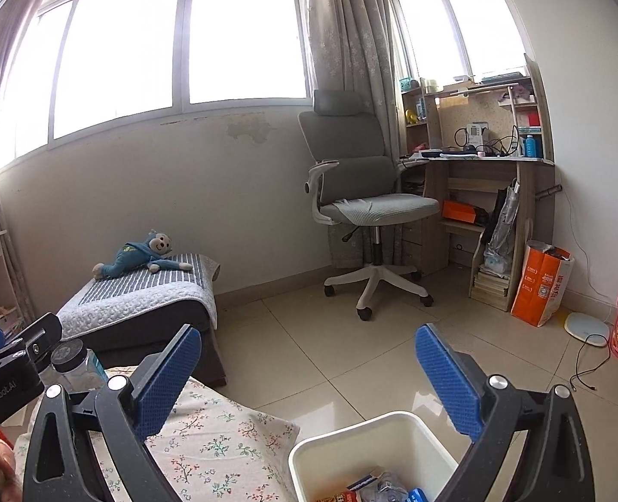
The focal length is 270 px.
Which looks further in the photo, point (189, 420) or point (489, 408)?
point (189, 420)

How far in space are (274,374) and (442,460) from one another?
682 millimetres

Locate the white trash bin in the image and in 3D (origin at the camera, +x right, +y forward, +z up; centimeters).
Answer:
[378,453], at (12.5, 36.4, -36.4)

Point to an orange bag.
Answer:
[542, 282]

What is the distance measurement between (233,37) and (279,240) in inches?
47.92

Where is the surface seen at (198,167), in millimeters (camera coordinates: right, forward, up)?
(-535, 1169, 404)

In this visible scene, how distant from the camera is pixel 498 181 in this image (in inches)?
44.21

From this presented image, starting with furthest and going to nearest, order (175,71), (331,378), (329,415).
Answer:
(175,71) > (331,378) > (329,415)

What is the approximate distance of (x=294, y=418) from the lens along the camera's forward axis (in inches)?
25.84

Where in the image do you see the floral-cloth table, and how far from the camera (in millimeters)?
(215, 453), 313 millimeters

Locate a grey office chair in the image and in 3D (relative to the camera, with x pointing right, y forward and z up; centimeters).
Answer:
(362, 204), at (21.8, 106.6, 19.2)

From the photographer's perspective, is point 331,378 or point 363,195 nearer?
point 331,378

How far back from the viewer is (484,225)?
1.210m

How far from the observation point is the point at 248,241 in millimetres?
1361

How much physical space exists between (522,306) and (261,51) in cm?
185.1

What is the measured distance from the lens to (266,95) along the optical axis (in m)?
1.263

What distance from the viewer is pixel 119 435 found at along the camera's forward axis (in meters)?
0.040

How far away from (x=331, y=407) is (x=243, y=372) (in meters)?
0.358

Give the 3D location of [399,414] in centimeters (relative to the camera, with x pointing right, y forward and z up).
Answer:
(15.0, 35.9, -27.0)

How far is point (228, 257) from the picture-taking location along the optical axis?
1331 millimetres

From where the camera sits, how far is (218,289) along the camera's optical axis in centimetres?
134.0
